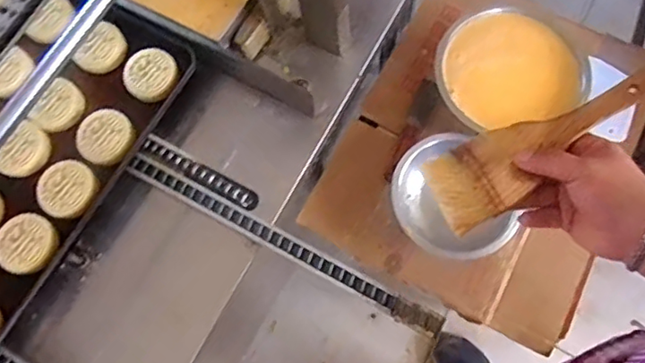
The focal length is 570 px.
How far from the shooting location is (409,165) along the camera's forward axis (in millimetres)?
828

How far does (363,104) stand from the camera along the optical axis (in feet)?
3.045

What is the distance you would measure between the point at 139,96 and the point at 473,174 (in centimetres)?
47.9

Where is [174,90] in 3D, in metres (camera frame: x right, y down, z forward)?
(-0.205, -0.127, 0.789)

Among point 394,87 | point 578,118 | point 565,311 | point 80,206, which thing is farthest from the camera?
point 394,87

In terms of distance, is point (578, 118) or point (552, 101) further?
point (552, 101)

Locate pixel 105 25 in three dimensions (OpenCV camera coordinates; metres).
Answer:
(-0.304, -0.221, 0.796)

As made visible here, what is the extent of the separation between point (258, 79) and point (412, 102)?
27.6 cm

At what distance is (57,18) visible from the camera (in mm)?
807

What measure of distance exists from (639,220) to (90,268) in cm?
64.6

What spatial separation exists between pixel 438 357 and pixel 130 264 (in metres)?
0.800

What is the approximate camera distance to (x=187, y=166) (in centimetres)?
77.3

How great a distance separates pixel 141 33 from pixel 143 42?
0.50 inches

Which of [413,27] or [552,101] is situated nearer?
[552,101]

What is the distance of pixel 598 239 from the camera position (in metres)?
0.463

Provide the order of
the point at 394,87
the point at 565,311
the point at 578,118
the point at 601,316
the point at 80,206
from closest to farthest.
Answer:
the point at 578,118
the point at 80,206
the point at 565,311
the point at 394,87
the point at 601,316

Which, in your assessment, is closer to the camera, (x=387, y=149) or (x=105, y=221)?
(x=105, y=221)

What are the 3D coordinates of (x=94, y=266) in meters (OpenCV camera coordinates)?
(-0.300, 0.110, 0.770)

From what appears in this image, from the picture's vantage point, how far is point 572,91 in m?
0.852

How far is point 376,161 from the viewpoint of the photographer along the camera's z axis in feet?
2.980

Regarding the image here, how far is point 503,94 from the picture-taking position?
2.888 ft

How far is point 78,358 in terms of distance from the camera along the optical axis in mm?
731

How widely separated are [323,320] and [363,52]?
2.437 ft
